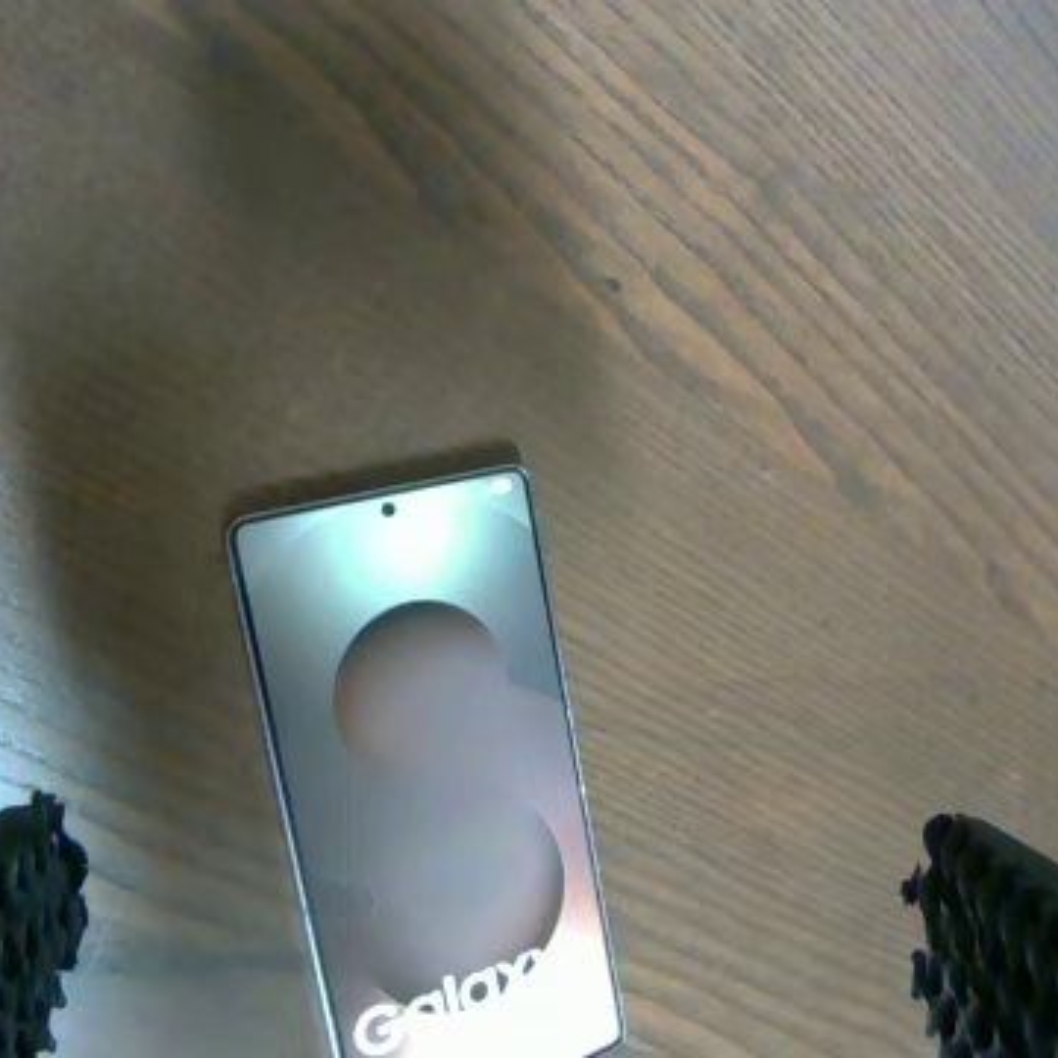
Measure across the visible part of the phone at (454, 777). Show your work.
Physical size ~ 7.7 cm
Edges: (282, 809), (577, 755)
Apparent size = sqrt((577 - 282)**2 + (809 - 755)**2) = 300 px
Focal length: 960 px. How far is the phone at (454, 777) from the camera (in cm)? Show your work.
Depth = focal length * physical size / apparent size = 960 * 7.7 / 300 = 24.6 cm
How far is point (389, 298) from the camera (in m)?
0.24
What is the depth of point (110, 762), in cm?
21.2
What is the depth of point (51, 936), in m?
0.09
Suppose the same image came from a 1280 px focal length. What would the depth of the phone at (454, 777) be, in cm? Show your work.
Depth = focal length * physical size / apparent size = 1280 * 7.7 / 300 = 32.9 cm
